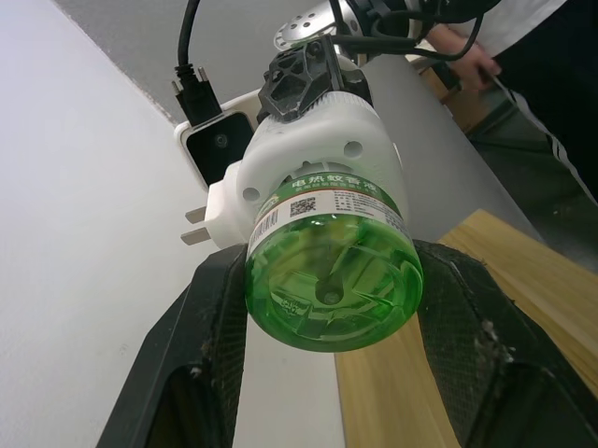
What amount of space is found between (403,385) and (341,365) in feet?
0.391

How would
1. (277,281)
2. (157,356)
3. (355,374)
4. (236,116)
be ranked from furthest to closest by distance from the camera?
(355,374), (236,116), (277,281), (157,356)

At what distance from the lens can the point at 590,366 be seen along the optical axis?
28.1cm

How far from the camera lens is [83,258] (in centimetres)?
27.7

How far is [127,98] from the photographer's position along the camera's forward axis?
58.9cm

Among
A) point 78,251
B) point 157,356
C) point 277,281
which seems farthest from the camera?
point 78,251

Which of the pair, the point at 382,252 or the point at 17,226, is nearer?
the point at 382,252

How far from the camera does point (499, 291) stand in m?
0.070

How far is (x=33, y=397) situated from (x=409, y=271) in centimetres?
20.2

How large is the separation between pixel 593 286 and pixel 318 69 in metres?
0.349

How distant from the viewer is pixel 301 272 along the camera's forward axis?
0.269 ft

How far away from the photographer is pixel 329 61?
0.134m

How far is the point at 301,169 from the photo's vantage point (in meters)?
0.112

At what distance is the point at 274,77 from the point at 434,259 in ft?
0.300

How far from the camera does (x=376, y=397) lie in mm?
413

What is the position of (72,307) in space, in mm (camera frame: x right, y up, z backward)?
(-144, -55, -239)

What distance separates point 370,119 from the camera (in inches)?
4.33

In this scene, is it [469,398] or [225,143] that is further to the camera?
[225,143]

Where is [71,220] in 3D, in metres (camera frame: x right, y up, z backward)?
(-0.178, 0.002, -0.295)

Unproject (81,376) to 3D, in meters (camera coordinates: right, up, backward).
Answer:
(-0.122, -0.088, -0.212)

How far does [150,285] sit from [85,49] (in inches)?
19.63

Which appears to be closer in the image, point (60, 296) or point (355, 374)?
point (60, 296)

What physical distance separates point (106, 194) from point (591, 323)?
17.73 inches
